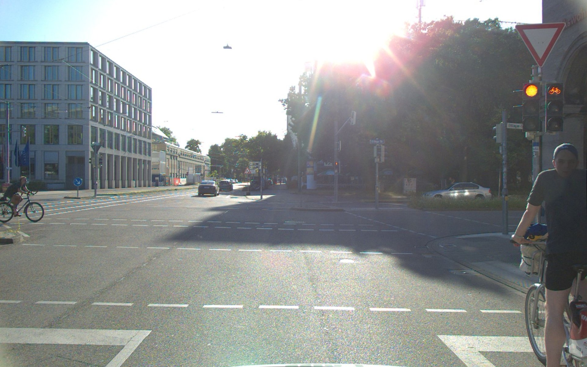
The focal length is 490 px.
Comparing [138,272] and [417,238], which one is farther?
[417,238]

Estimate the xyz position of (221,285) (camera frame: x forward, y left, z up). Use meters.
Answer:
(7.50, 1.16, -1.52)

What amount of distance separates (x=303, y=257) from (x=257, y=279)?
2.53m

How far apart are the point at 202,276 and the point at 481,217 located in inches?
625

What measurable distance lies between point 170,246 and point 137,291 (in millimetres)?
4580

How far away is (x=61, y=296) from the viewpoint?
6559 mm

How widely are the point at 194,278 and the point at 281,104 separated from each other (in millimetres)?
46108

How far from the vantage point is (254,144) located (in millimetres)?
77297

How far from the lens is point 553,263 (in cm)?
374

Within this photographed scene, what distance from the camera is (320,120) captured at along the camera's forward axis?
49.1 meters

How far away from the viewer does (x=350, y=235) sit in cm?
1459

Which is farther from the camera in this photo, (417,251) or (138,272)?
(417,251)

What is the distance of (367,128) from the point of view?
43813 millimetres

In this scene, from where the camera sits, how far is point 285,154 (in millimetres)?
78503

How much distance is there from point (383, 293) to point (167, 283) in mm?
3248

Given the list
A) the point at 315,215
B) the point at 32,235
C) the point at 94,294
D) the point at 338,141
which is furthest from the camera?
the point at 338,141

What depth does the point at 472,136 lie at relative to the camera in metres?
43.4

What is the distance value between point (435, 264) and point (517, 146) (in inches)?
1449

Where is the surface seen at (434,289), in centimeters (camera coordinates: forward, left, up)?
(755, -208, -158)

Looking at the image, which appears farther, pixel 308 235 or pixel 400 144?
pixel 400 144

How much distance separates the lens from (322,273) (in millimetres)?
8542

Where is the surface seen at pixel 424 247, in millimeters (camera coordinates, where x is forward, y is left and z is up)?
(12400, -3180, -1594)

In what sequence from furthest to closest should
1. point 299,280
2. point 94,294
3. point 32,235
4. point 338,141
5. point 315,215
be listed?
point 338,141 → point 315,215 → point 32,235 → point 299,280 → point 94,294
